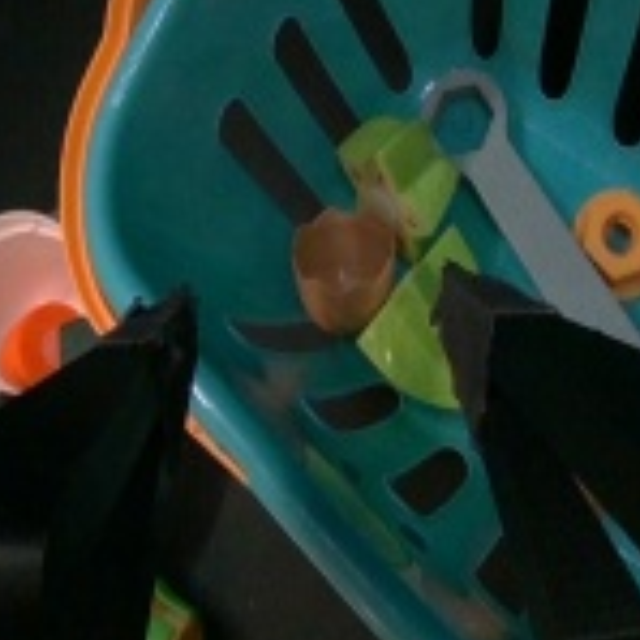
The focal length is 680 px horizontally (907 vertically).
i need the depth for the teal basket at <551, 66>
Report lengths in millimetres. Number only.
268
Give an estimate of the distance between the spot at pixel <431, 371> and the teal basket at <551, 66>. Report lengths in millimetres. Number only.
104
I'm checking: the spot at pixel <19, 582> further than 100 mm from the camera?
No.
